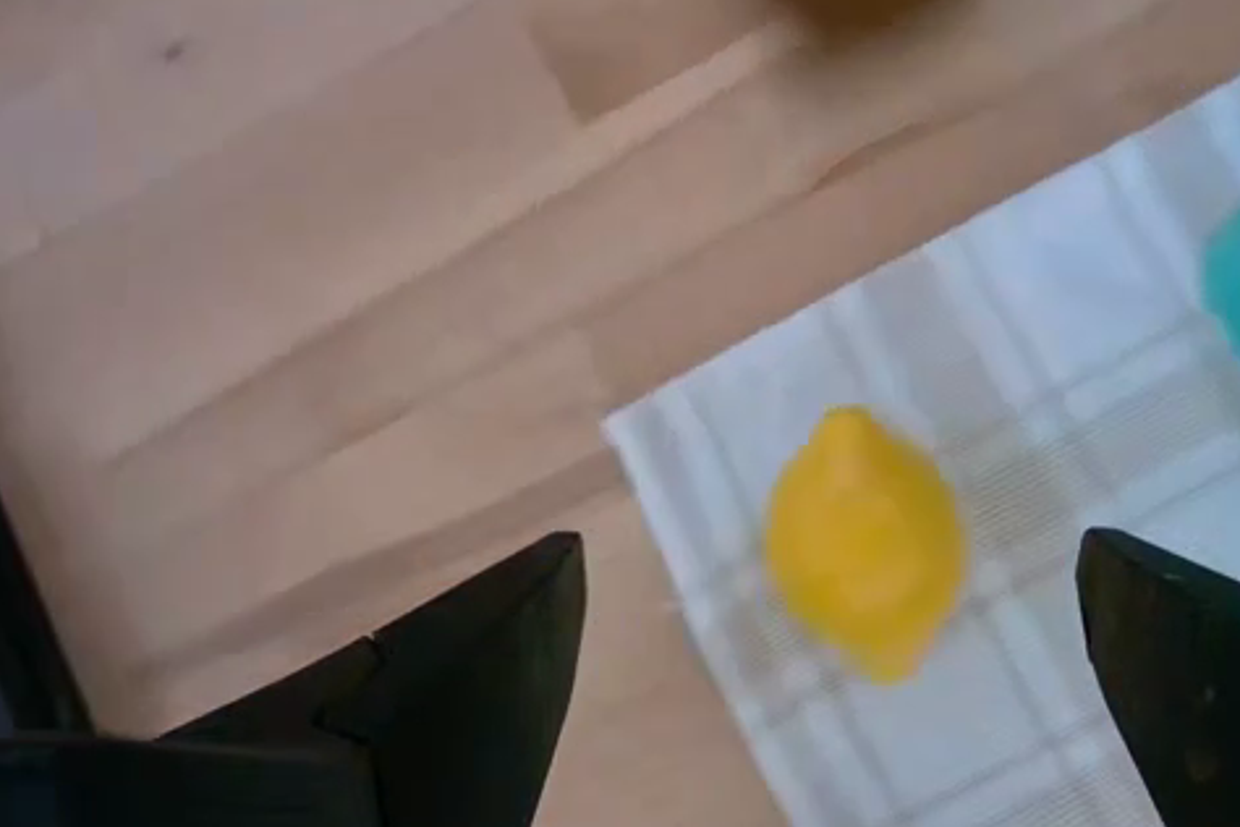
need width of the round yellow toy lemon at [861, 516]
Round it. Tell me briefly.
Answer: About 0.05 m.
quick check: the round yellow toy lemon at [861, 516] or the cloth at [1024, 344] closer to cam? Tell me briefly.
Answer: The round yellow toy lemon sits closer.
